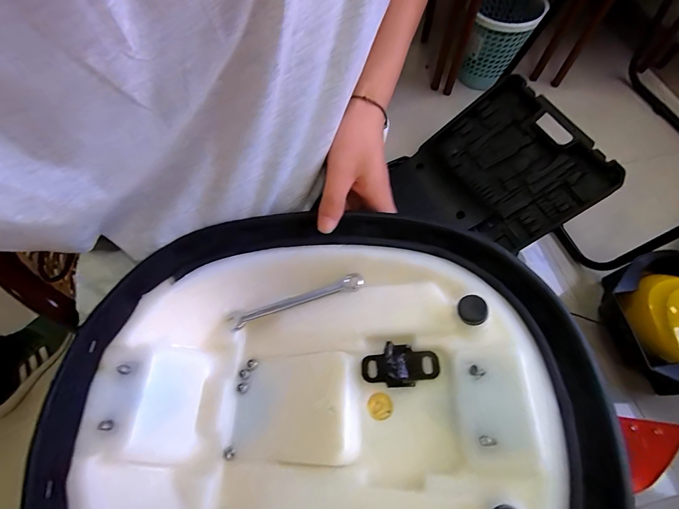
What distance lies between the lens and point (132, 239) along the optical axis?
30.6 centimetres

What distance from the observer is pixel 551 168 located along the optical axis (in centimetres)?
84.6

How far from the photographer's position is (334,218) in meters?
0.293

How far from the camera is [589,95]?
1268 mm

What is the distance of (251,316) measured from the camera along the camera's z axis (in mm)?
327

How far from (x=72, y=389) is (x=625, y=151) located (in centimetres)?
161.9

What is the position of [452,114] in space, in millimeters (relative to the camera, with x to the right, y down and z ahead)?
(418, -518, 1260)

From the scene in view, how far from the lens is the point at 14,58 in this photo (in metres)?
0.158

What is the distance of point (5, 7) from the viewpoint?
142 millimetres

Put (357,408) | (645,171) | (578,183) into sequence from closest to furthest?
(357,408) < (578,183) < (645,171)

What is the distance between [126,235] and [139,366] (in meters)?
0.115

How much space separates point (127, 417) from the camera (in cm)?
26.1

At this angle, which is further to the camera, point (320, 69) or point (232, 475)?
point (232, 475)

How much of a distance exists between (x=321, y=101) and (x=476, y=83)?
116.9cm

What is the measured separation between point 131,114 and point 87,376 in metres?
0.204

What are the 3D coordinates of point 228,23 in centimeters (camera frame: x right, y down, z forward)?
(-5.9, -12.4, 18.2)

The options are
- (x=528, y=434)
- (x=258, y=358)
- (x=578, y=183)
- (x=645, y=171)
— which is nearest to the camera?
(x=528, y=434)

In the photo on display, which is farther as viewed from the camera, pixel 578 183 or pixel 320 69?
pixel 578 183

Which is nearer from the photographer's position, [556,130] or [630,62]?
[556,130]

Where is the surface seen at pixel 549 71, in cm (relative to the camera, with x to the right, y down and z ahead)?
(78.1, -68.2, 126.5)

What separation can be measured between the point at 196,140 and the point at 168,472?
0.847 ft

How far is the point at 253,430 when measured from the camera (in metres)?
0.290

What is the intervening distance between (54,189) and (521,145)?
0.982 meters
